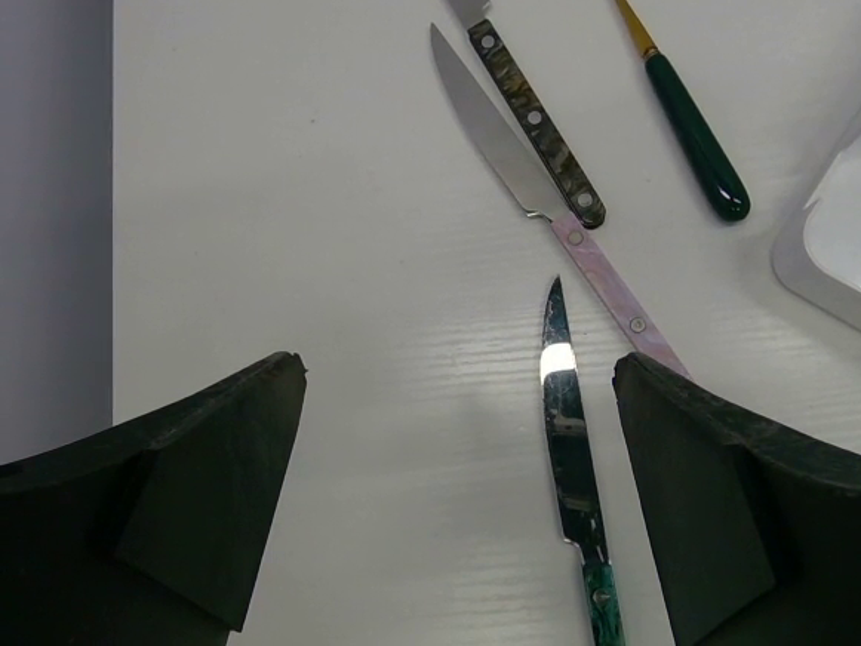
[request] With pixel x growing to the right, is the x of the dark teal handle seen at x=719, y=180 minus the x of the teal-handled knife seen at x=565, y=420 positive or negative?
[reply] positive
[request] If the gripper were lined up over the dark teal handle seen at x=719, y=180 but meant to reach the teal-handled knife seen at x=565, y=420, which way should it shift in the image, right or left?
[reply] left
